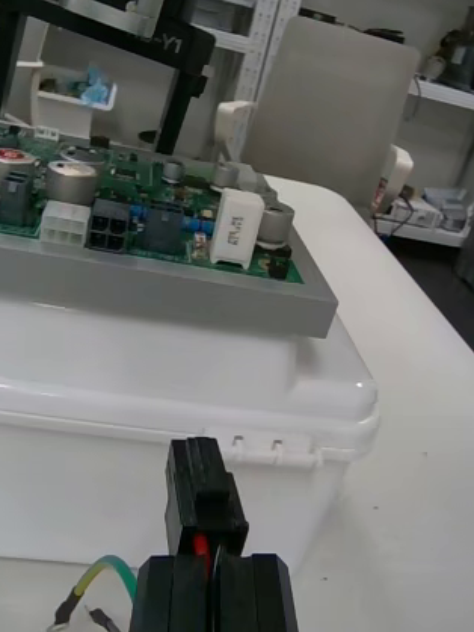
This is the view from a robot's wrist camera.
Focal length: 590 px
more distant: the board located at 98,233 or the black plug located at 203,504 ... the board
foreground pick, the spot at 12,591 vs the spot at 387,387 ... the spot at 12,591
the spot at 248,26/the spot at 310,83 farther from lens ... the spot at 248,26
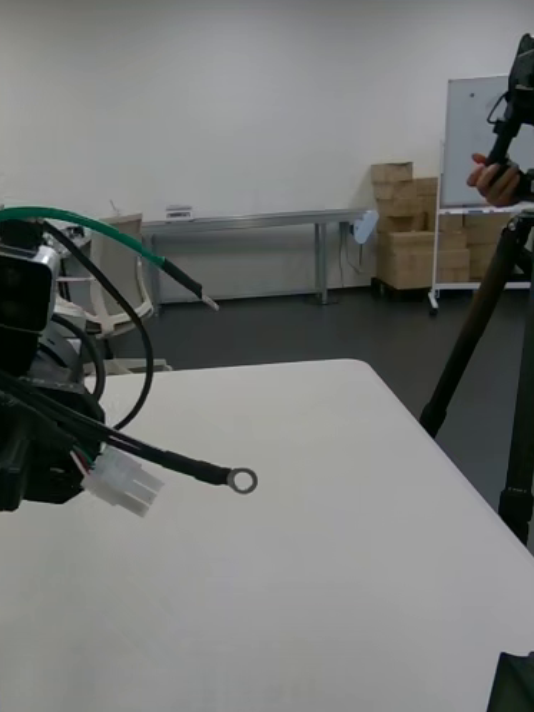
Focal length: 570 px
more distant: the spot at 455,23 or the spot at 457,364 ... the spot at 455,23
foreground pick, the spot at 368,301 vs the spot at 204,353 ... the spot at 204,353
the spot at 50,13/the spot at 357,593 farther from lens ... the spot at 50,13
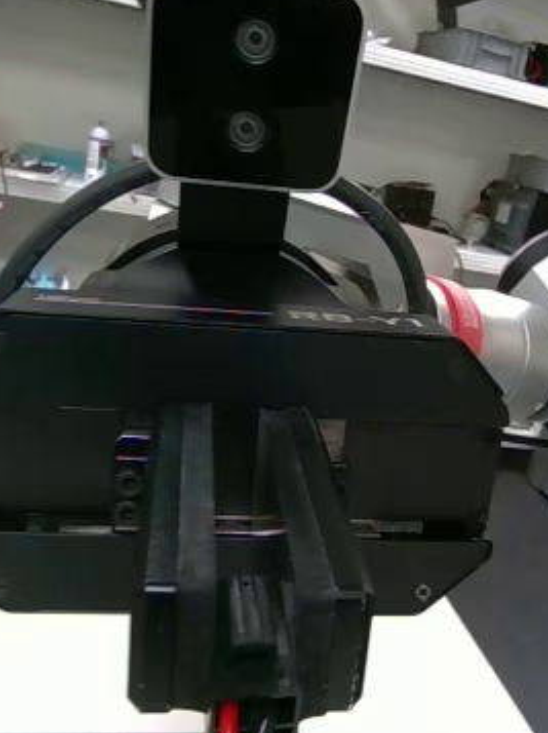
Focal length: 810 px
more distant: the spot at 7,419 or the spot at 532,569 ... the spot at 532,569
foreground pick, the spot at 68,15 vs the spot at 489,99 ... the spot at 68,15
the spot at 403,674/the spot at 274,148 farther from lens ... the spot at 403,674
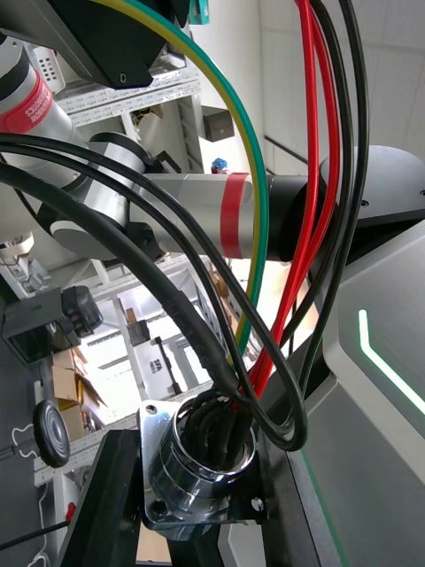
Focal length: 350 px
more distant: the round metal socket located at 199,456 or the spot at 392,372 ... the spot at 392,372
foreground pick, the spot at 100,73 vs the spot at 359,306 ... the spot at 100,73
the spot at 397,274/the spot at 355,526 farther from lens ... the spot at 397,274
